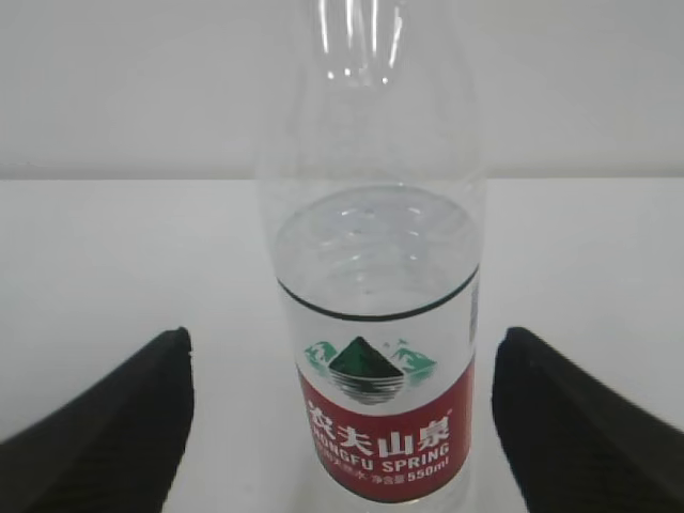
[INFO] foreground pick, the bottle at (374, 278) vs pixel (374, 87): bottle at (374, 278)
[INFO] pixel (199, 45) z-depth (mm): 398
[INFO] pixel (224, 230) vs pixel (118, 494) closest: pixel (118, 494)
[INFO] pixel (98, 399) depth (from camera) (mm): 84
